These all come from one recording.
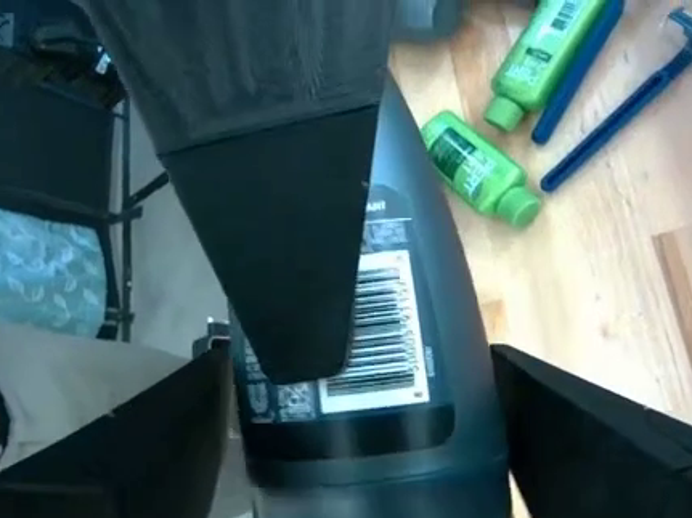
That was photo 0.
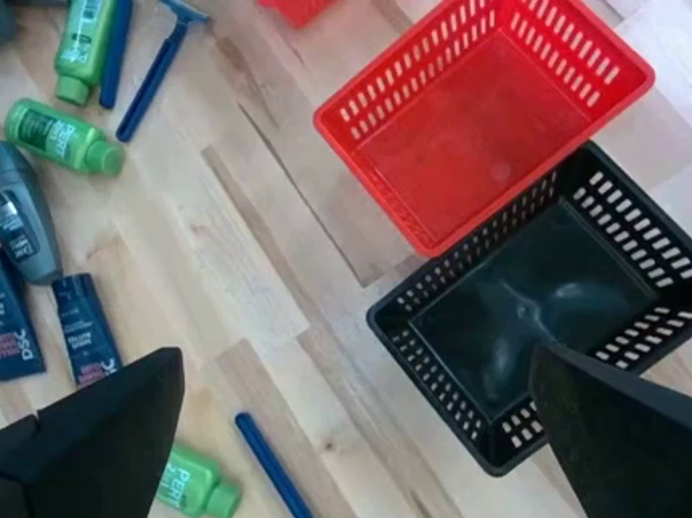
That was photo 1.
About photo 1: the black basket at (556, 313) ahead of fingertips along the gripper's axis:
7.8 inches.
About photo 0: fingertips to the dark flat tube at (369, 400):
1.0 inches.
